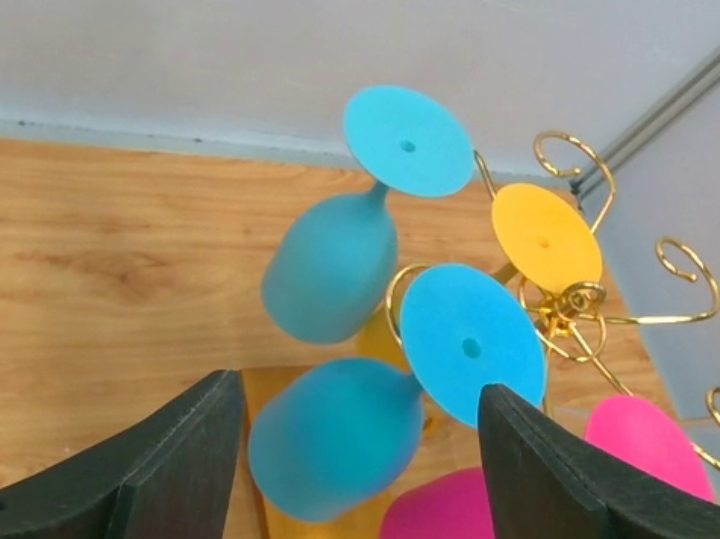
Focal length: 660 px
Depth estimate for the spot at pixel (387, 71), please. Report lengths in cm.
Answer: That's 74.1 cm.
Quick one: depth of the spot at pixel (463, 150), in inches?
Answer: Around 14.1 in.
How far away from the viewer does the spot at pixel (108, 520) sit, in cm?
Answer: The camera is 7.3 cm from the spot at pixel (108, 520).
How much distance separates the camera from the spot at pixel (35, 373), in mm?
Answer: About 514 mm from the camera.
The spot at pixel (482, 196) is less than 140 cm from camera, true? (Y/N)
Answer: Y
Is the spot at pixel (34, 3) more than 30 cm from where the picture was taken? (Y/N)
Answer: Y
